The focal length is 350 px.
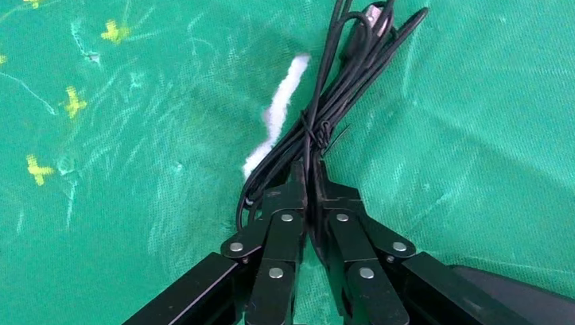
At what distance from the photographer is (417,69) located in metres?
0.167

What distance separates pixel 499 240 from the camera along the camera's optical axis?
0.162m

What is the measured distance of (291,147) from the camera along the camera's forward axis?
0.532 feet

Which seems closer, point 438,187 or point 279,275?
point 279,275

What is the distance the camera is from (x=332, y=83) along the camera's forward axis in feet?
0.522

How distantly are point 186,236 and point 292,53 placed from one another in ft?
0.356

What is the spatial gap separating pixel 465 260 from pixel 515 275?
0.024m

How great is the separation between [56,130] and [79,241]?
0.062 m

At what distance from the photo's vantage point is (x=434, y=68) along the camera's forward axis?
166 mm

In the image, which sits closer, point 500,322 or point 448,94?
point 500,322

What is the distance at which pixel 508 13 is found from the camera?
160mm

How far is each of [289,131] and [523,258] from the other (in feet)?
0.414

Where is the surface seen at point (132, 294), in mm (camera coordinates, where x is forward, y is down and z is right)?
(180, 70, -82)

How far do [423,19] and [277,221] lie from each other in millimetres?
122

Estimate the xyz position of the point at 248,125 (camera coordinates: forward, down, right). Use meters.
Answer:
(0.179, -0.019, -0.020)

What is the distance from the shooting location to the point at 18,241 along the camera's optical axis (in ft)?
0.619

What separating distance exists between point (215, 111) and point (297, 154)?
5.2 centimetres

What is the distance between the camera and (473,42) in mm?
163

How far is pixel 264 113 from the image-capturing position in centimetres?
17.9

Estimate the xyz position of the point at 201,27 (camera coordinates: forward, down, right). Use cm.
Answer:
(18.5, -7.2, -4.6)

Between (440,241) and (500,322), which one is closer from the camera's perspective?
(500,322)
